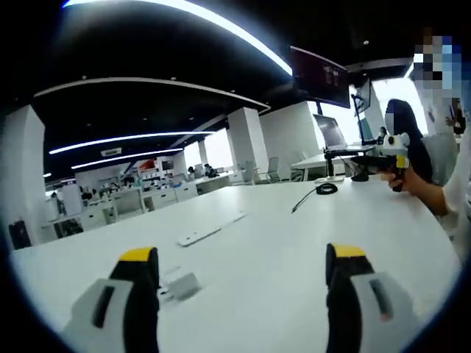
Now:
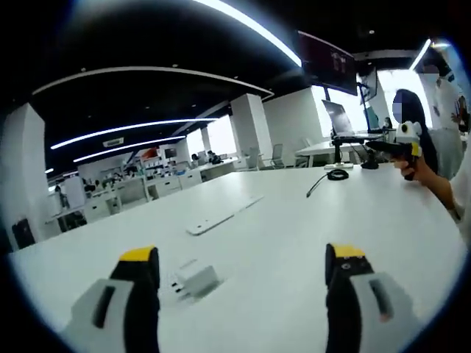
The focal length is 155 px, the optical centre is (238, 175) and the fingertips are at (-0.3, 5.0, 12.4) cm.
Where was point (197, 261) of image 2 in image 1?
[181, 268]
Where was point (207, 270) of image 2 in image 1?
[188, 276]
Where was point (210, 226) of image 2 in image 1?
[198, 238]
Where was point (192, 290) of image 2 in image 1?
[175, 294]
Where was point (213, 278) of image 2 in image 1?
[194, 284]
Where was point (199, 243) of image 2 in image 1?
[187, 254]
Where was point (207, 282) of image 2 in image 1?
[189, 288]
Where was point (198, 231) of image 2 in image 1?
[187, 242]
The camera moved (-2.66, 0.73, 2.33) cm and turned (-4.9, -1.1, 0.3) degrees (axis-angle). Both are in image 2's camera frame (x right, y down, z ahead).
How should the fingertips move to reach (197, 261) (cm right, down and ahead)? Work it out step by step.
In image 1: (181, 268)
Lens distortion: too large to triangulate
Depth ≈ 18.6 cm
Right of the camera ≈ -5.7 cm
Down from the camera ≈ 11.9 cm
From the fingertips = (right, down, depth) − fingertips = (-5.7, 11.9, 18.6) − (-0.3, 5.0, 12.4) = (-5.4, 6.9, 6.2) cm
Would closing now pinch that exact spot? no
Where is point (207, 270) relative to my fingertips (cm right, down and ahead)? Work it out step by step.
In image 1: (188, 276)
Lens distortion: too large to triangulate
Depth ≈ 17.2 cm
Right of the camera ≈ -4.0 cm
Down from the camera ≈ 12.3 cm
From the fingertips = (right, down, depth) − fingertips = (-4.0, 12.3, 17.2) − (-0.3, 5.0, 12.4) = (-3.7, 7.3, 4.8) cm
Would closing now pinch that exact spot? no
